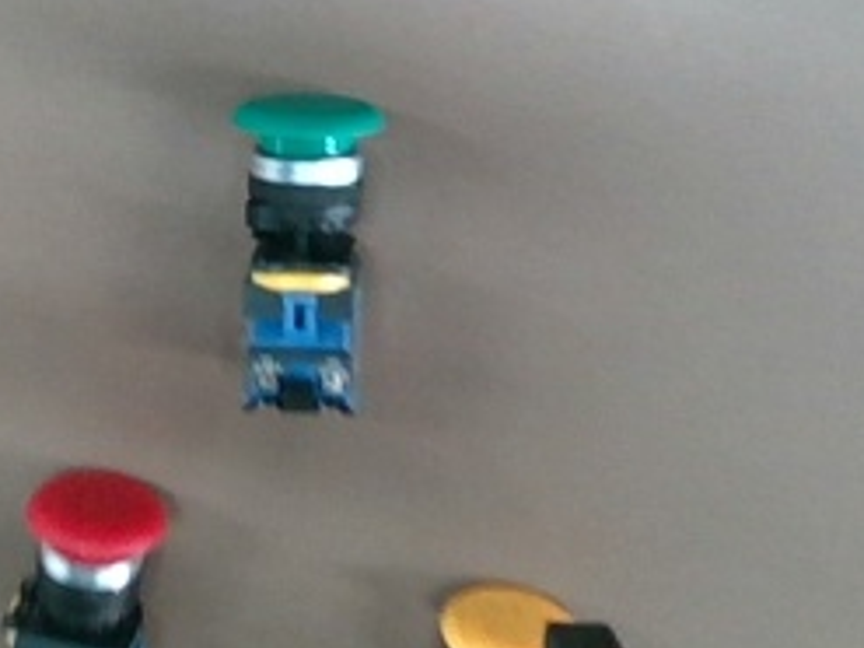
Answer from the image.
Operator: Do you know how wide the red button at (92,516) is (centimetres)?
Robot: 3.7
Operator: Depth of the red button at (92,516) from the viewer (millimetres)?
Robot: 370
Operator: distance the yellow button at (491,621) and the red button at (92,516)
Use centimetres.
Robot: 11.3
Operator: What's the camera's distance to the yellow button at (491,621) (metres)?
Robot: 0.370
